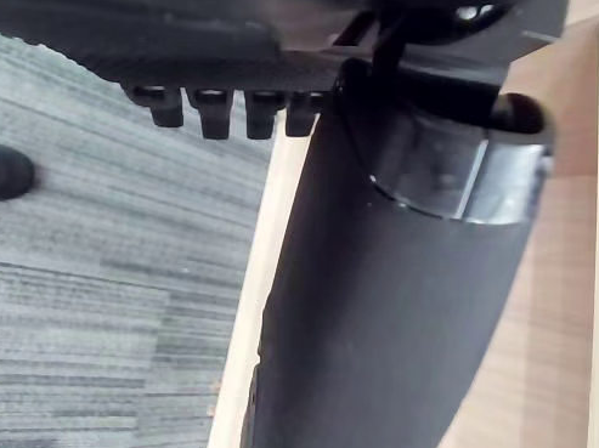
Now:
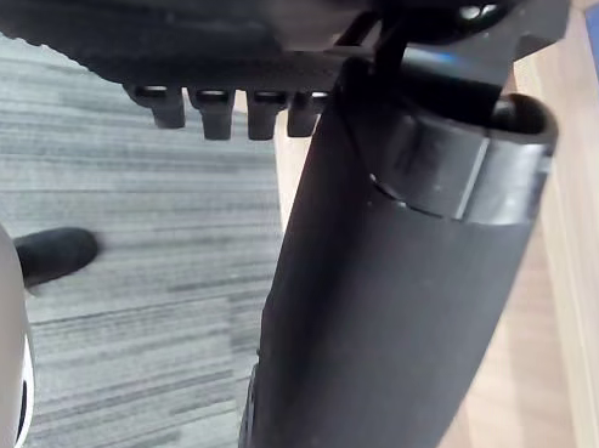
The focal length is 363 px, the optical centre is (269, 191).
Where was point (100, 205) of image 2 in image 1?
[54, 136]
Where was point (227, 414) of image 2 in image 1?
[121, 433]
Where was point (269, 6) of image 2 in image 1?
on the gripper
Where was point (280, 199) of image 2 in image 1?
[262, 202]
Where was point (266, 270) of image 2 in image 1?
[223, 274]
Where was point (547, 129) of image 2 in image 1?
on the gripper
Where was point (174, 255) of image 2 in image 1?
[123, 223]
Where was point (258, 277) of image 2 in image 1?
[211, 279]
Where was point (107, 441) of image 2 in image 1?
out of view
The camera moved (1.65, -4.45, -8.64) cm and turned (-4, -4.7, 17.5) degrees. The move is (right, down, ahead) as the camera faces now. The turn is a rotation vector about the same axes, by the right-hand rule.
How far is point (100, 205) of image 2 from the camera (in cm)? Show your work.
In image 1: (54, 136)
Lens distortion: small
With the camera's turn undone = (54, 136) rotated by (4, 4.7, -17.5) degrees = (81, 174)
Disparity in y = 174 - 205 = -31 px
Pixels from centre = 174 - 191 = -17 px
Depth = (focal length · move down - pixels from centre · move ahead) / disparity = (363 · (-4.45) - (-17) · (-8.64)) / (-31) = (-1615.35 - 146.88) / (-31) = -1762.23 / (-31) = 56.8 cm
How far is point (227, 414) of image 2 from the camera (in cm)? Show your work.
In image 1: (121, 433)
Lens distortion: small
With the camera's turn undone = (121, 433) rotated by (4, 4.7, -17.5) degrees = (230, 420)
Disparity in y = 420 - 414 = 6 px, too small to triangulate
Depth by eye ≈ 60.3 cm
